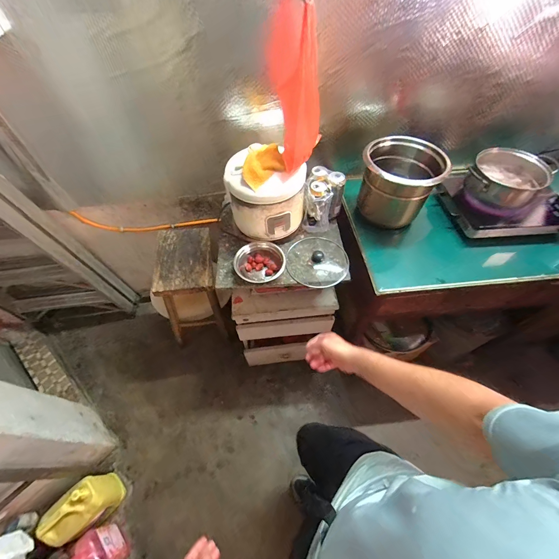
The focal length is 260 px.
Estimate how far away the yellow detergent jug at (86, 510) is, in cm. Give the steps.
Endpoints: (39, 540), (120, 477)
True size ≈ 40.2 cm
Apparent size = √((120 - 39)² + (540 - 477)²) = 103 px
Depth = focal length · true size / apparent size = 260 · 40.2 / 103 = 101.5 cm
